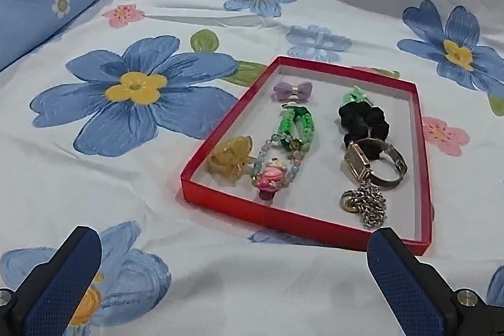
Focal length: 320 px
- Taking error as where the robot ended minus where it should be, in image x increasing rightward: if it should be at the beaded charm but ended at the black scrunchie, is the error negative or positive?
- positive
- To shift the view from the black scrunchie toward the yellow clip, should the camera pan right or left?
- left
